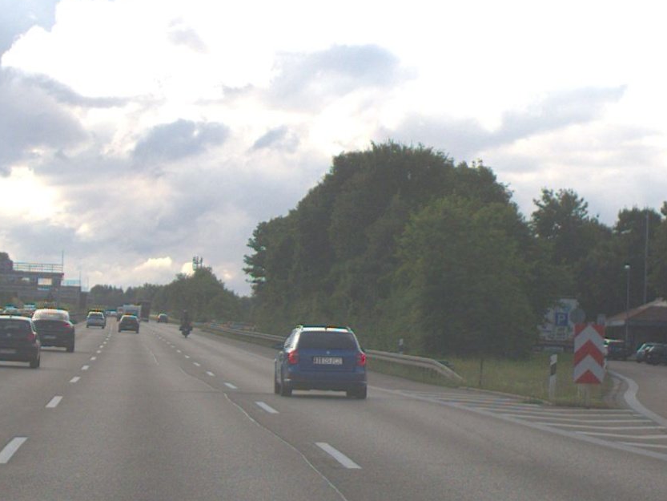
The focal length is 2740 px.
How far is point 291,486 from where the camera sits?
24.5 metres

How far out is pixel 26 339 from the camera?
248ft

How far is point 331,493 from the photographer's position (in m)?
23.7

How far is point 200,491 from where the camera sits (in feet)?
77.9

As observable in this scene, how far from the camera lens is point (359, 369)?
2107 inches
